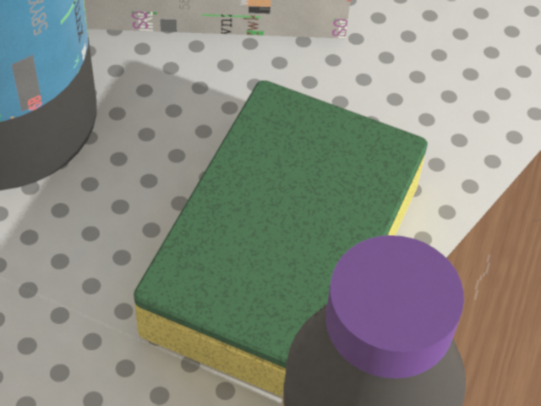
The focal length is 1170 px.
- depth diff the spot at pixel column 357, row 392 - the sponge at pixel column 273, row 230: -12.5 cm
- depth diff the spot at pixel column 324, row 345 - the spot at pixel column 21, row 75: -11.4 cm
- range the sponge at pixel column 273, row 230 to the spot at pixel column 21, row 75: 9.9 cm
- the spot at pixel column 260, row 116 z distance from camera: 42.5 cm
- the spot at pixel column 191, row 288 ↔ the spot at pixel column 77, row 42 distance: 9.7 cm
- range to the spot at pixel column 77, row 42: 40.9 cm
